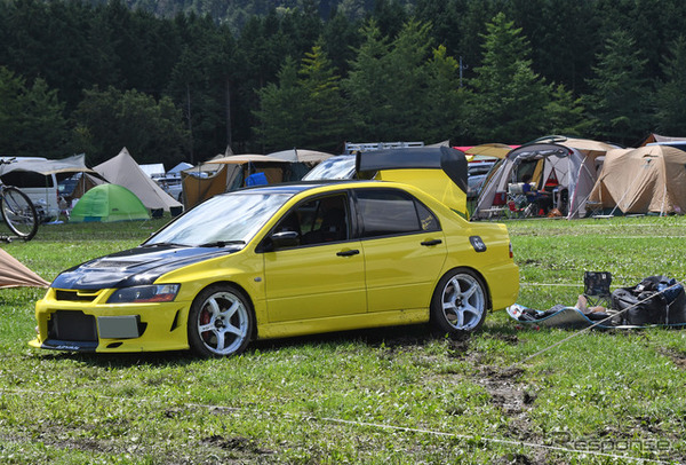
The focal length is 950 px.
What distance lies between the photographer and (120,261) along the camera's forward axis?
796 centimetres

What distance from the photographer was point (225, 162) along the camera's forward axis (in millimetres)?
36250

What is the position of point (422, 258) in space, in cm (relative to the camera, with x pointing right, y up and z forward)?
(73, -24, 868)

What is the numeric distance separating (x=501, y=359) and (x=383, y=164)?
11364 millimetres

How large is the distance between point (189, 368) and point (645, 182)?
23.6 metres

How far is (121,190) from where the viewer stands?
33.4 metres

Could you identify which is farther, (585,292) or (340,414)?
(585,292)

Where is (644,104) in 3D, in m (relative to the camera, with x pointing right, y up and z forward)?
(24.90, 10.54, 78.12)

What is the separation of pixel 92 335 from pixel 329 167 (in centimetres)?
1807

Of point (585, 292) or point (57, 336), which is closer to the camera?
point (57, 336)

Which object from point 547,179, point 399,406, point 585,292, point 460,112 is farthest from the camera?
point 460,112

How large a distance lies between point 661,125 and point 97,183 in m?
52.2

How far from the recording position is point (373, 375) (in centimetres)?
701

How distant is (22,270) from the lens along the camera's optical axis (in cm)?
1205

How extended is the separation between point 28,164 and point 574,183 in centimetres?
1963

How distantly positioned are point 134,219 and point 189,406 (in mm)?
27744

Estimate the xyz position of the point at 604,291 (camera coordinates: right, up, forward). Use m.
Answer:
(2.73, -0.62, 9.88)

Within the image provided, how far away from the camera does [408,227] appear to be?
28.9 feet

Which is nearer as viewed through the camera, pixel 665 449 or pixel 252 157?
pixel 665 449

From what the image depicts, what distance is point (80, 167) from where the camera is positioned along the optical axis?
35.8 meters

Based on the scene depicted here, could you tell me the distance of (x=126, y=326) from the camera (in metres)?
7.34

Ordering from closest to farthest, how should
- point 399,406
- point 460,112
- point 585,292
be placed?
point 399,406
point 585,292
point 460,112

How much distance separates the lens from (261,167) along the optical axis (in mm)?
39125
